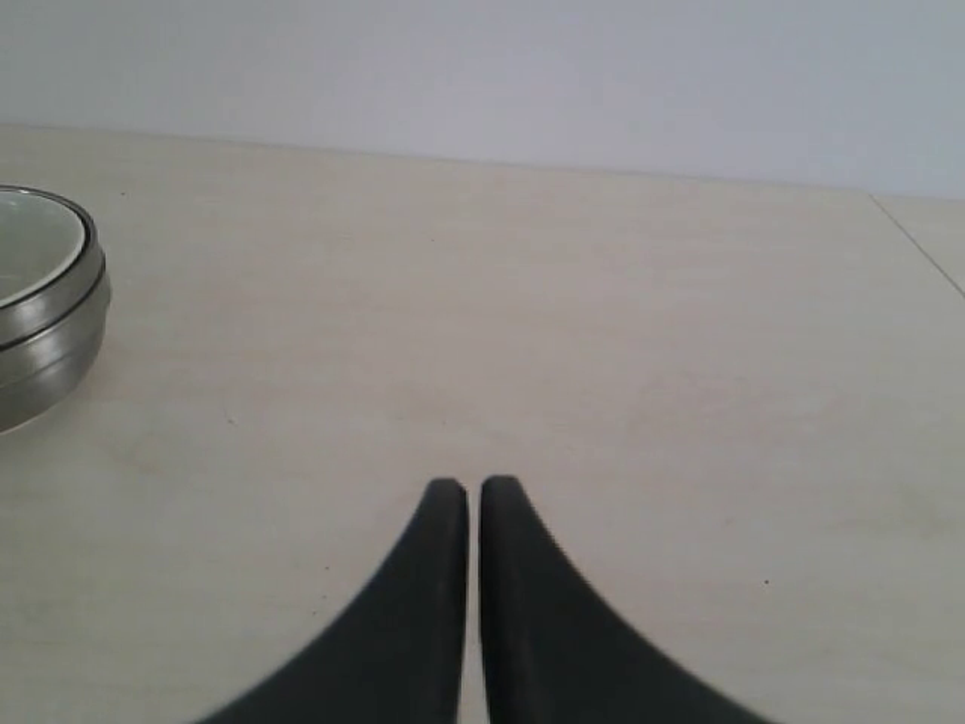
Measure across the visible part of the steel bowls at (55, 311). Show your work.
Real span ≈ 10.6 cm
Edge pixels: (55, 195), (55, 404)
Span in the image = 404 − 195 = 209 px
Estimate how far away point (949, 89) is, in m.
0.632
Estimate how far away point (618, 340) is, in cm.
46.0
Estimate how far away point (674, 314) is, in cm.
49.1
